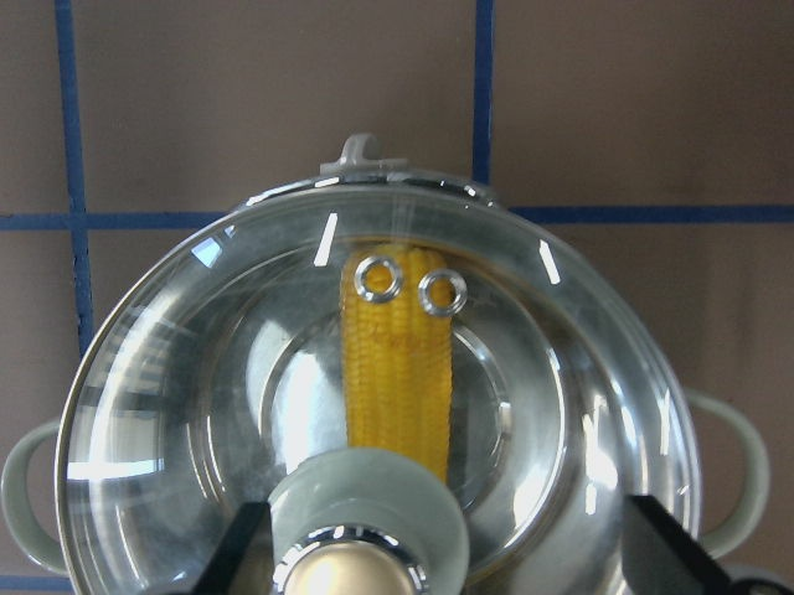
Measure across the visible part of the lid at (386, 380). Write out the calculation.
Actual span ≈ 21.7 cm
Edges: (76, 380), (674, 380)
Span in pixels = 674 - 76 = 598 px
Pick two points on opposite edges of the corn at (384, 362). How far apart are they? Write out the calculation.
Actual span ≈ 4.9 cm
Edges: (343, 362), (450, 362)
Span in pixels = 450 - 343 = 107 px
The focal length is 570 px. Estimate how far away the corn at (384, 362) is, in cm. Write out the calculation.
Depth = focal length · actual span / span in pixels = 570 · 4.9 / 107 = 26.1 cm
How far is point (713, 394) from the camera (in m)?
0.339
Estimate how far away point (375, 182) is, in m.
0.208
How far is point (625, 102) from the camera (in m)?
0.318
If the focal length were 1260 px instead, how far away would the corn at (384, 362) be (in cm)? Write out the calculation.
Depth = focal length · actual span / span in pixels = 1260 · 4.9 / 107 = 57.7 cm
